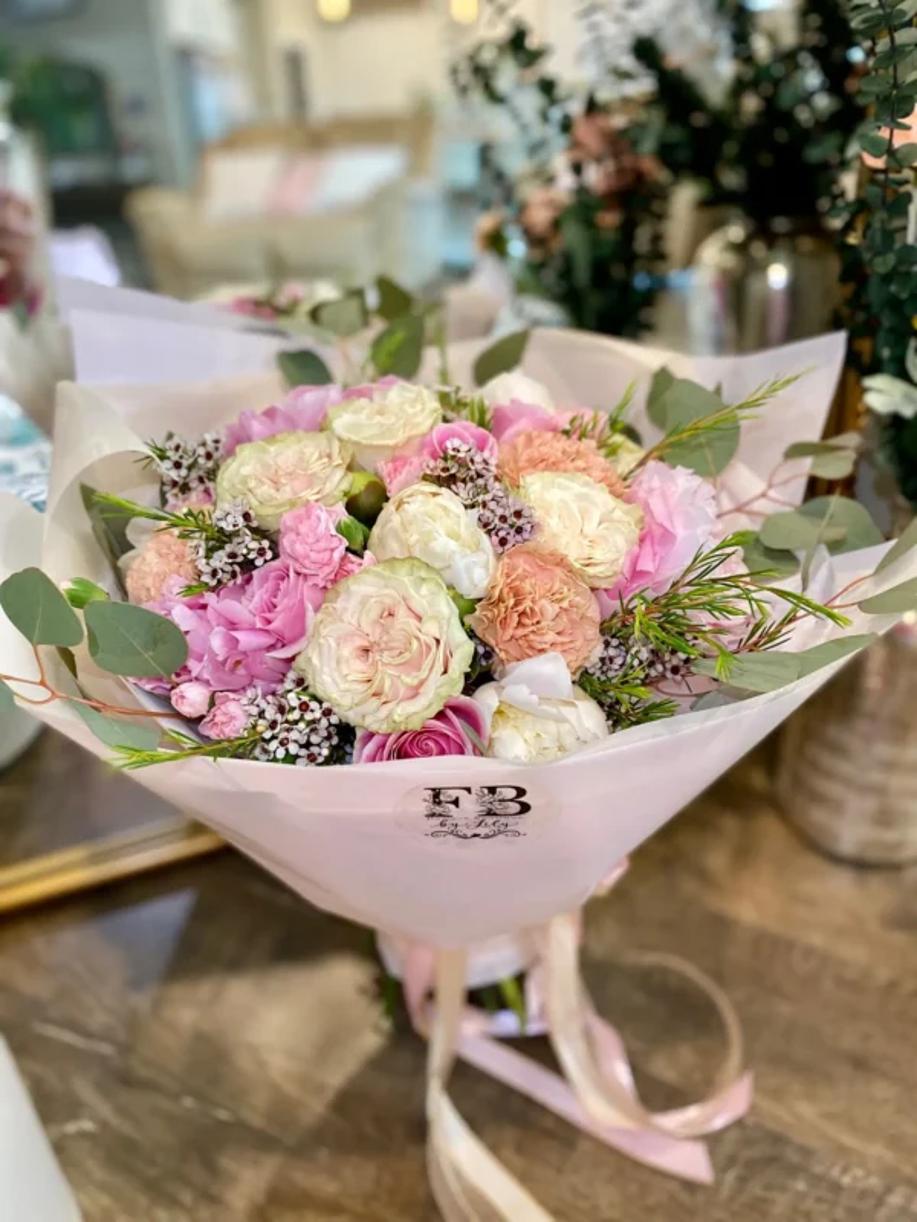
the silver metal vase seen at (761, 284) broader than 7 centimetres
yes
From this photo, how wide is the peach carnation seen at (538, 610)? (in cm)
6.5 centimetres or so.
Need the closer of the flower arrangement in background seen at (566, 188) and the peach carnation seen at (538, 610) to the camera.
Looks like the peach carnation.
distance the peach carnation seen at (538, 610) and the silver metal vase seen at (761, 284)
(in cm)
About 64.2 centimetres.
